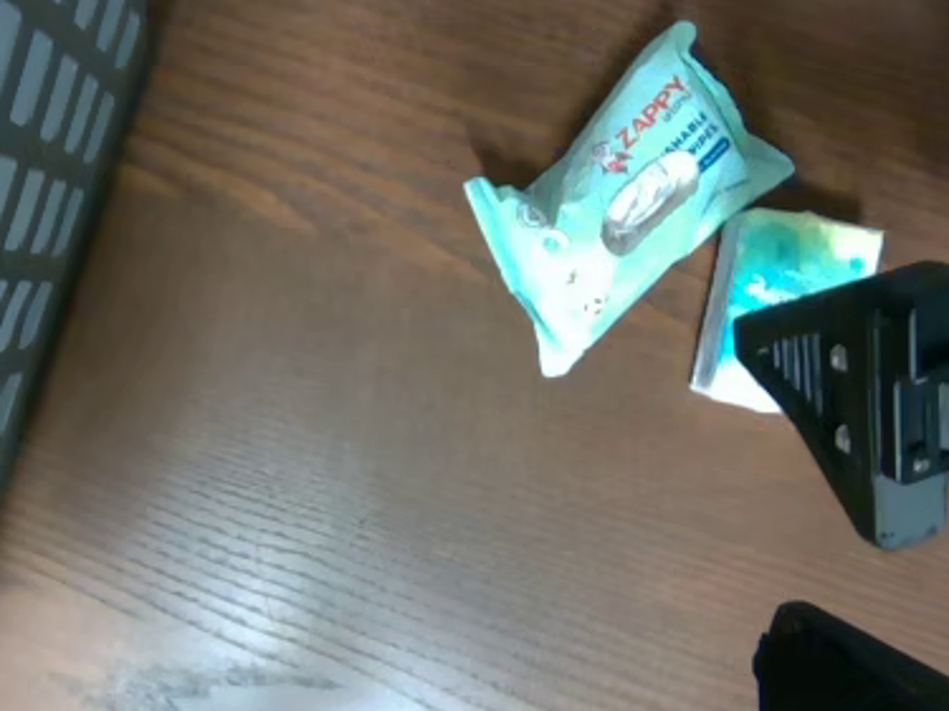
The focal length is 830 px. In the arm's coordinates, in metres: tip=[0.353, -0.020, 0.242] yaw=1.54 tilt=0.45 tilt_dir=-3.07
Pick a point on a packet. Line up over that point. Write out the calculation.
Packet: at (666, 168)
Going straight down, the gripper lands at: (383, 437)
Gap right in the image ~ 0.103 m
Gap up in the image ~ 0.103 m
Image right, in the arm's axes = (cos(yaw), sin(yaw)) = (cos(1.54), sin(1.54)) = (0.031, 1.000)
Image up, in the arm's axes = (-sin(yaw), cos(yaw)) = (-1.000, 0.031)
Move = gap right * image right + gap up * image up = 0.103 * (0.031, 1.000) + 0.103 * (-1.000, 0.031) = (-0.100, 0.106) m
New position = tip + move = (0.353, -0.020) + (-0.100, 0.106) = (0.253, 0.086) m
Distance to move = sqrt((-0.100)**2 + 0.106**2) = 0.146 m
Already lined up (within 0.02 m)? 0.146 >= 0.02, so no
